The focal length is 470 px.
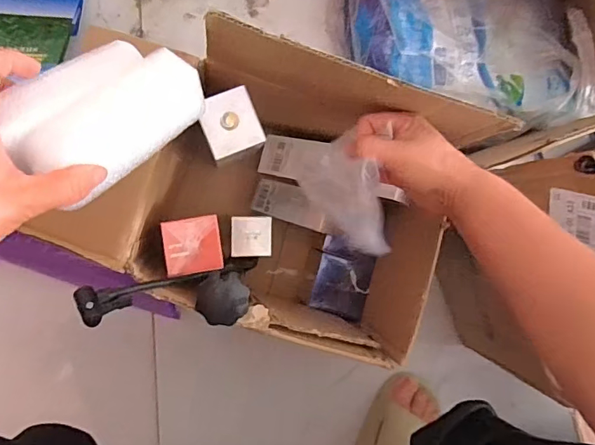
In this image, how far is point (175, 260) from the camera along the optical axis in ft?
1.48

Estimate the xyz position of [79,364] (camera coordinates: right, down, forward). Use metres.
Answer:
(-0.264, 0.169, 0.579)

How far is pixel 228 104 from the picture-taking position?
1.338ft

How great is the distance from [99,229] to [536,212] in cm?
35.1

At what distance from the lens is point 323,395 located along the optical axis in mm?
667

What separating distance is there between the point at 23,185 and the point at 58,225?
0.578 ft

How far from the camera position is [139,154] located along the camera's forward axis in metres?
0.30

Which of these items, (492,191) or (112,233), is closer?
(492,191)

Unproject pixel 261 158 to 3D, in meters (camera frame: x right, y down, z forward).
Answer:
(-0.045, -0.082, 0.581)

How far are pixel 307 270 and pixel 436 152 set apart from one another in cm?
30.9

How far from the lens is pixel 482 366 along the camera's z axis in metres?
0.71

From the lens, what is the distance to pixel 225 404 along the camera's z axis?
64.7cm

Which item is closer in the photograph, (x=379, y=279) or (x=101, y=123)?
(x=101, y=123)

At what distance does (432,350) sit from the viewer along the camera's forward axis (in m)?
0.70

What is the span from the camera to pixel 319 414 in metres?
0.67

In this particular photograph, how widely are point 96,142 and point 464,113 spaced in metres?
0.28

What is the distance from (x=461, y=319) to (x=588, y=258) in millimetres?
366

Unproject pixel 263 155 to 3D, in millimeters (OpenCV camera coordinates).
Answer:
(-43, -86, 581)

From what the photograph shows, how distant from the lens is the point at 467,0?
60.3cm

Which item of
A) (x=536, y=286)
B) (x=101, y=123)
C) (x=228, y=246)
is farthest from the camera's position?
(x=228, y=246)

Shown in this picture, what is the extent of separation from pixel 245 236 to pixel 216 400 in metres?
0.26

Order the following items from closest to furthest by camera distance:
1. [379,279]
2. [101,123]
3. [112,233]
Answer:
[101,123] → [112,233] → [379,279]

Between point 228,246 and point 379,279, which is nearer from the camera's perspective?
point 228,246
